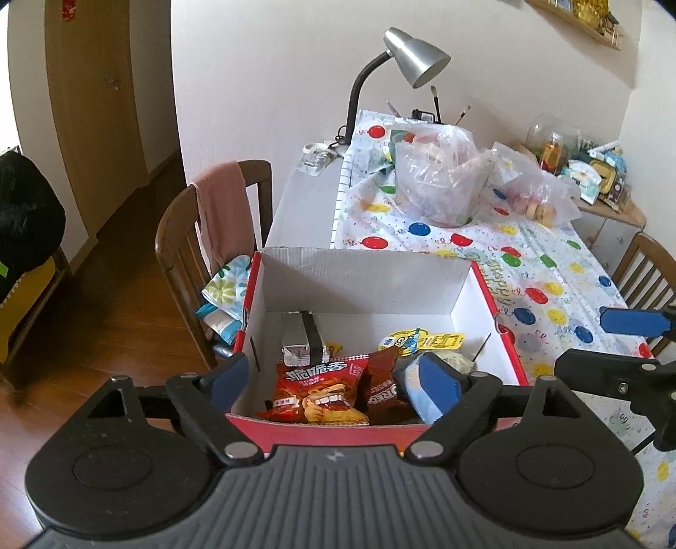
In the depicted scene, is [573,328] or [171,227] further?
[171,227]

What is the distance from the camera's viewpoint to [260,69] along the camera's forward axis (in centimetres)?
84.8

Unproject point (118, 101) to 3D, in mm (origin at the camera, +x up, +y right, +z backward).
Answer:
(1334, -1612, -1657)

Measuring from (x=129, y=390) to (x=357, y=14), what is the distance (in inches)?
42.79

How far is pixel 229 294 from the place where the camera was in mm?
735

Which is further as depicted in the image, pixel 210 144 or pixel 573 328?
pixel 210 144

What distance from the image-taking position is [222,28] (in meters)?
0.734

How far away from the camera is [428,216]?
637 mm

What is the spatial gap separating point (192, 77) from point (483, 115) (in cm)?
103.8

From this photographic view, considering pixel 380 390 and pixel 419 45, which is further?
pixel 419 45

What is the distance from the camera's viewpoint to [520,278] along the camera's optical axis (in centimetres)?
53.6

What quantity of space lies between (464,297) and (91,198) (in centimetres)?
225.5

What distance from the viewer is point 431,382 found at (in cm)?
12.1

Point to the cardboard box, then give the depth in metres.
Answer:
[363, 270], 0.401 metres

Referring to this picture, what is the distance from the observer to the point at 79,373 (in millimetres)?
1037

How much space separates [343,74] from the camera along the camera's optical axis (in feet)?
2.835

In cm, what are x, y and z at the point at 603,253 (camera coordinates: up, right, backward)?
(11.2, 107.5, -91.9)

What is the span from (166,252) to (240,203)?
0.938 ft
